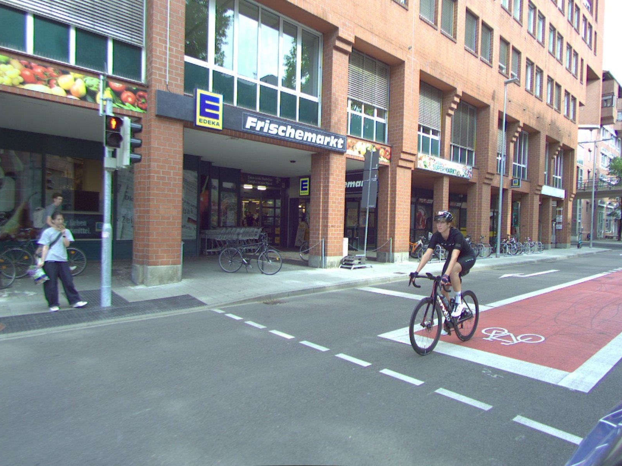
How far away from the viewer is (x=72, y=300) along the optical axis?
669cm

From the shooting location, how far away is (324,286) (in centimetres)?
942

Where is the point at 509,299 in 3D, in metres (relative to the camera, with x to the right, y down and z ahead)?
(4.23, 1.37, 8.36)

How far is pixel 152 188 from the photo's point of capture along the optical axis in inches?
338

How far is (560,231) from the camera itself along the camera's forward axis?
30364 millimetres

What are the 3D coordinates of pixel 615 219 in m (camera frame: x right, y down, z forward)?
(45.85, -1.93, 59.27)

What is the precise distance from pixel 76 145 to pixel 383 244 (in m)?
10.9

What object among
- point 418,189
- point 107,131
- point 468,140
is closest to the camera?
point 107,131

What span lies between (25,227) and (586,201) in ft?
186

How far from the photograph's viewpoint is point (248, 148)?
12.5 meters

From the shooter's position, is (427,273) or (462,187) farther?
(462,187)

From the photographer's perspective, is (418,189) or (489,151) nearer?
(489,151)

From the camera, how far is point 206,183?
15.0 metres

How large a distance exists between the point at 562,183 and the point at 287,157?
84.7 ft

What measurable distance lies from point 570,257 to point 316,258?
55.0ft

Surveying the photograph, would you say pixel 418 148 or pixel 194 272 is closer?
pixel 194 272

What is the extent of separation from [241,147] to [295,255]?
4.99 meters

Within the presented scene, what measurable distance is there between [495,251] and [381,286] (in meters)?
15.2

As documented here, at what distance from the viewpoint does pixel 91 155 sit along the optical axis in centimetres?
1143

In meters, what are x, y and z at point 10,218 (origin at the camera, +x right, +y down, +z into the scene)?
(-8.07, -0.38, 10.17)

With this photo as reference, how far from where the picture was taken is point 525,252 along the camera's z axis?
869 inches

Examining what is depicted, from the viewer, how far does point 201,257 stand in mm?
13397

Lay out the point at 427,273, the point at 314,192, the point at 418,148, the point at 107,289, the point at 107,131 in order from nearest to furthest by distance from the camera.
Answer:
the point at 427,273 → the point at 107,131 → the point at 107,289 → the point at 314,192 → the point at 418,148
